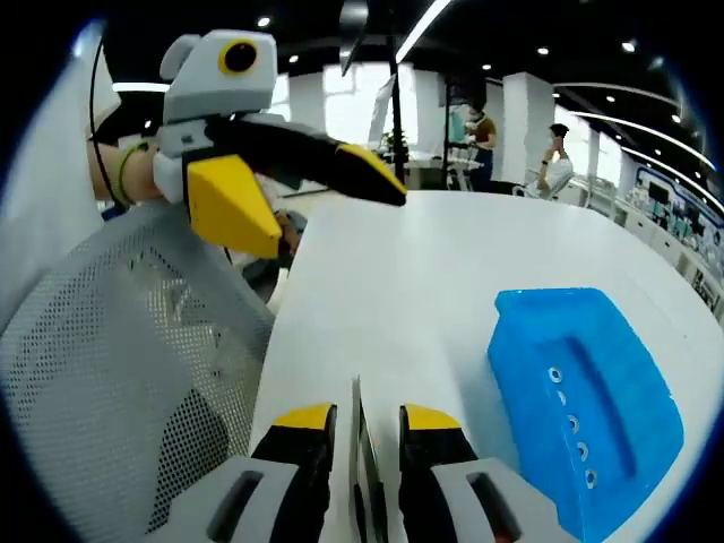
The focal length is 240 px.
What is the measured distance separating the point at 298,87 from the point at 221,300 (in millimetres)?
4513

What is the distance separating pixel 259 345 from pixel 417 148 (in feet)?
14.232

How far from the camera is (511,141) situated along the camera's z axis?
8.855 feet

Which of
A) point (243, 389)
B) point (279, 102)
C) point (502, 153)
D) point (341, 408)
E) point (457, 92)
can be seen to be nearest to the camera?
point (341, 408)

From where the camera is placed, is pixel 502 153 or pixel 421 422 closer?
pixel 421 422

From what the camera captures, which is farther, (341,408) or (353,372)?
(353,372)

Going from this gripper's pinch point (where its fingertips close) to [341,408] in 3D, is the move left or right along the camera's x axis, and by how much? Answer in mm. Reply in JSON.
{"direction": "left", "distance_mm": 20}

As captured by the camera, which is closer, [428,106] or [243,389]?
[243,389]

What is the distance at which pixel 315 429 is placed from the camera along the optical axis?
79 millimetres

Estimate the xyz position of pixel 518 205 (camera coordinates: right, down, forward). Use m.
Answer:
(0.421, -0.228, 0.534)

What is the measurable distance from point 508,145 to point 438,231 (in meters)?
3.925

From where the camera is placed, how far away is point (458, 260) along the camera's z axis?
0.286 meters

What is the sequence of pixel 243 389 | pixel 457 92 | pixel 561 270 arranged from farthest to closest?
pixel 457 92 > pixel 561 270 > pixel 243 389

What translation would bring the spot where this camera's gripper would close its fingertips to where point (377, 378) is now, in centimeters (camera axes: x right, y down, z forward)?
(0.4, 0.1, 3.3)

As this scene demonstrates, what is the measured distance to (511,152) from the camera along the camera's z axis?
9.104 ft

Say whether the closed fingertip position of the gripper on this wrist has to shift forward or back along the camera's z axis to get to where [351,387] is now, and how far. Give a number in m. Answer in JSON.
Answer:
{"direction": "forward", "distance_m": 0.028}

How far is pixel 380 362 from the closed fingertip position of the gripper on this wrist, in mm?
46

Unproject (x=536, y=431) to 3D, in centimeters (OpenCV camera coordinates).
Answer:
(8.8, 7.4, 8.3)

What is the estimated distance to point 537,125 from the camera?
216.8 centimetres

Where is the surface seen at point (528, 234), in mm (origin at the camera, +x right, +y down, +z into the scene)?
(302, -99, 360)

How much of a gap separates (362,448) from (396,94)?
2.960 ft

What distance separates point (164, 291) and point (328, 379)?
0.458ft

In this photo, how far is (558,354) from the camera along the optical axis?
14.7cm

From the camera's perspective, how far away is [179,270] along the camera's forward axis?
14.4 cm

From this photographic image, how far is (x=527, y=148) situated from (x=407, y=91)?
2.194 metres

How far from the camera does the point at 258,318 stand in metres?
0.205

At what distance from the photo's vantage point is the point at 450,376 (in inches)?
6.06
